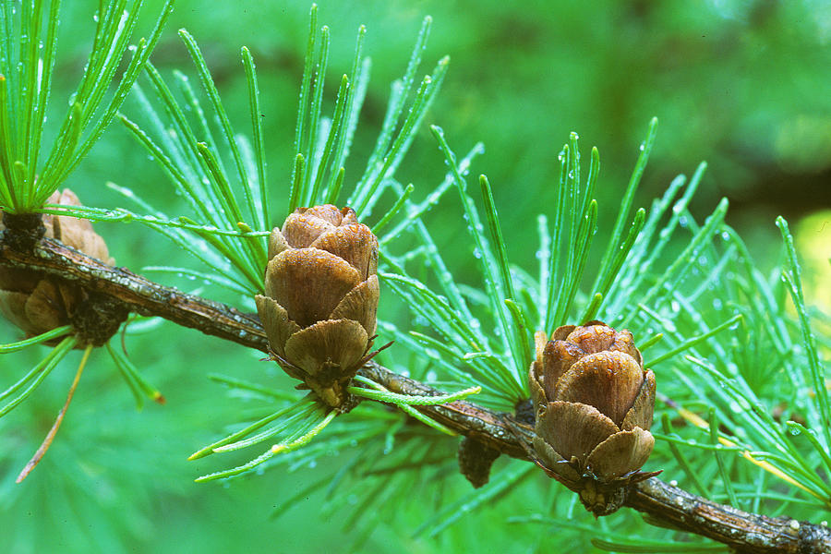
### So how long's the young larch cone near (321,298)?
Approximately 0.015 m

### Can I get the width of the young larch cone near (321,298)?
Approximately 0.010 m

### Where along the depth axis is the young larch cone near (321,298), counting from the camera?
Approximately 0.092 m

